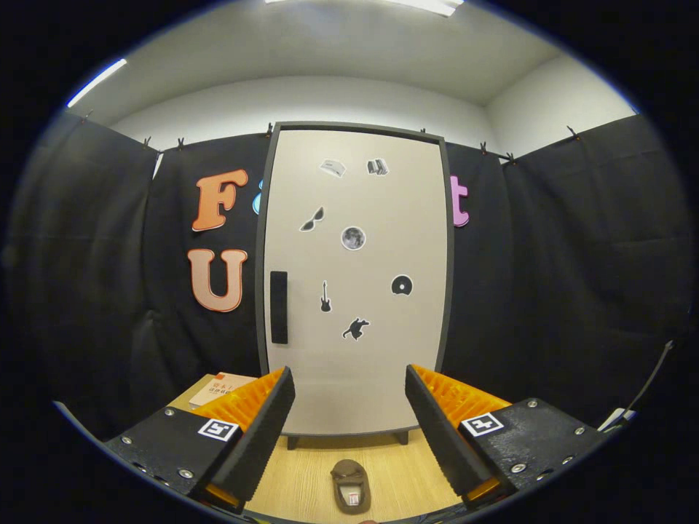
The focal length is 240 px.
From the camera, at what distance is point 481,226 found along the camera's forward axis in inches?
35.38

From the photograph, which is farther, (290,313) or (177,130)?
(177,130)

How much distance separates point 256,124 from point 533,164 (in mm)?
1376

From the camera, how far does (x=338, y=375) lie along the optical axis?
1.320 ft

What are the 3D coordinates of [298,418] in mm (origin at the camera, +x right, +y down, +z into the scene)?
(-109, 381, 394)

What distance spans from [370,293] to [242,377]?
0.581 meters

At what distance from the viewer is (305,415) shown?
15.58 inches

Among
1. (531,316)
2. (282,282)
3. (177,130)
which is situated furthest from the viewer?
(177,130)

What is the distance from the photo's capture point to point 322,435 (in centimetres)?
40.1

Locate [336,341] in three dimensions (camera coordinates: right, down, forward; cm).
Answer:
(-2.4, 16.3, 40.3)

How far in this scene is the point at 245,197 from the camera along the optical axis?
0.900 meters

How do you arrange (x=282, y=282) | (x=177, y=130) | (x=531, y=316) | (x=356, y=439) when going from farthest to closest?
(x=177, y=130)
(x=531, y=316)
(x=356, y=439)
(x=282, y=282)

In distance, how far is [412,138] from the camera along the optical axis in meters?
0.432

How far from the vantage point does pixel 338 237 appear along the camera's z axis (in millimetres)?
410

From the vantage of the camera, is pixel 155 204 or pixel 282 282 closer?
pixel 282 282

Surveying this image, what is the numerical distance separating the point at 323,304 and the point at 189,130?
1429mm

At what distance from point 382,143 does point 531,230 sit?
2.644 feet

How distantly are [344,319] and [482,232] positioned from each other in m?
0.799

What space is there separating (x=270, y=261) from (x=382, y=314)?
8.83 inches

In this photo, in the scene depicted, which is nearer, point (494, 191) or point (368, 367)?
point (368, 367)

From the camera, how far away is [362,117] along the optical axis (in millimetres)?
1090

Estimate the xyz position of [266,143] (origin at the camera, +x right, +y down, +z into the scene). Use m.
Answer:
(-0.371, -0.622, 0.916)

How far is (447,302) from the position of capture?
16.70 inches
